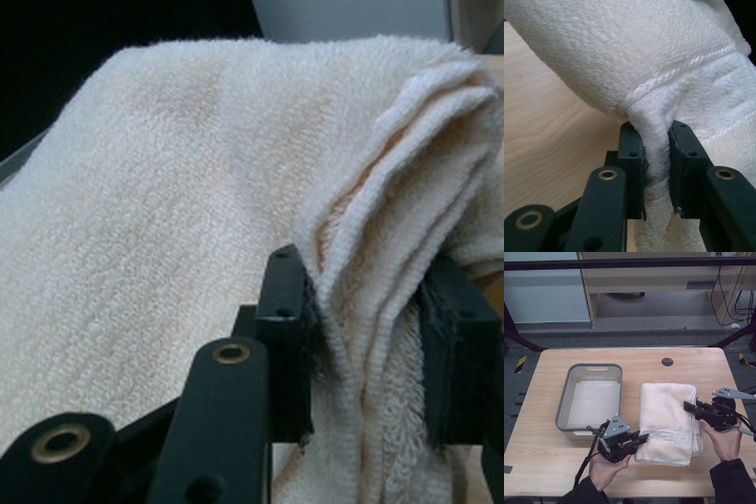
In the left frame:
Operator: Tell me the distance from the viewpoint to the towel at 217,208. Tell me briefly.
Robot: The range from the camera to the towel at 217,208 is 0.109 m.
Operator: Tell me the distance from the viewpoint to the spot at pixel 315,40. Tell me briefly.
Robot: The range from the camera to the spot at pixel 315,40 is 1.606 m.
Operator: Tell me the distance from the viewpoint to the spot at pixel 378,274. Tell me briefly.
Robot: The range from the camera to the spot at pixel 378,274 is 0.076 m.
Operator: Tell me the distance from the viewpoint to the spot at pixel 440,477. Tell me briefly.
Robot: The range from the camera to the spot at pixel 440,477 is 0.077 m.
